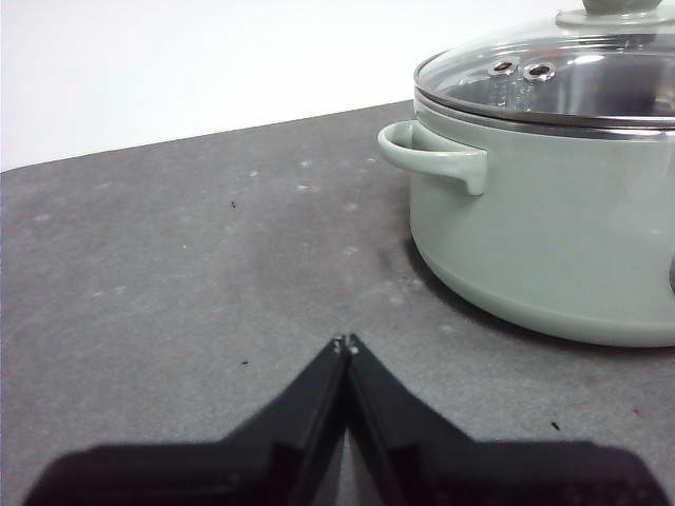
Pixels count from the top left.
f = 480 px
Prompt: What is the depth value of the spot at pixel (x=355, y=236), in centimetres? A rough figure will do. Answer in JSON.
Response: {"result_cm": 43}

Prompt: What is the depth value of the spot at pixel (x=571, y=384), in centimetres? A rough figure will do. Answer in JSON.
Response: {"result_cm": 27}

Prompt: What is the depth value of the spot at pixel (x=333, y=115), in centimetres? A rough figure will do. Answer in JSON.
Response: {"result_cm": 78}

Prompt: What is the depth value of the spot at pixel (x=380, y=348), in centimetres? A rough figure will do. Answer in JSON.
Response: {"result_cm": 31}

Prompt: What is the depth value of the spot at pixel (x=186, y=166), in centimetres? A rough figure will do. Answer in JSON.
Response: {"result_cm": 65}

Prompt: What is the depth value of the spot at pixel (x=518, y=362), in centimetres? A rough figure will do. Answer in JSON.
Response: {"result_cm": 28}

